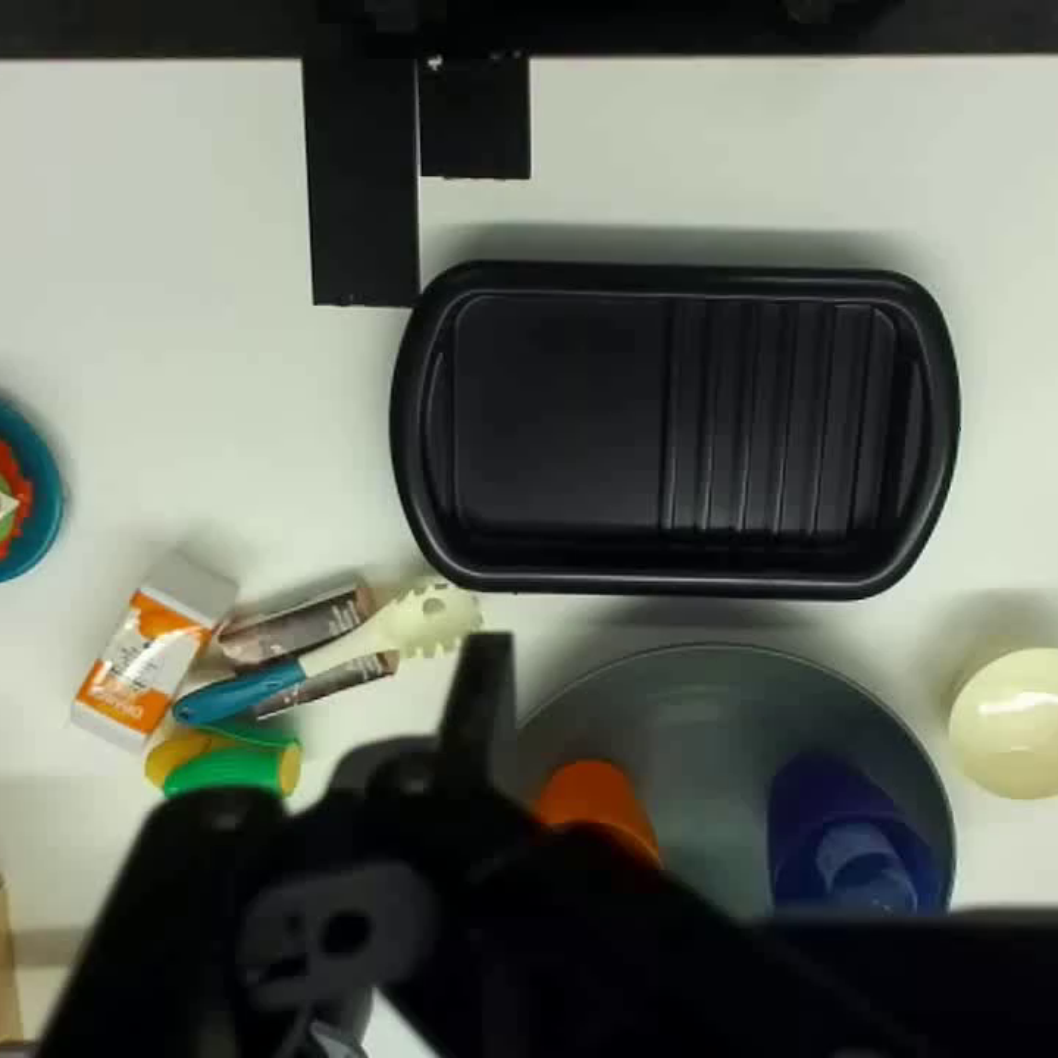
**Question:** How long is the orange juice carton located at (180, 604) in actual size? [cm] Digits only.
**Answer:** 9.1

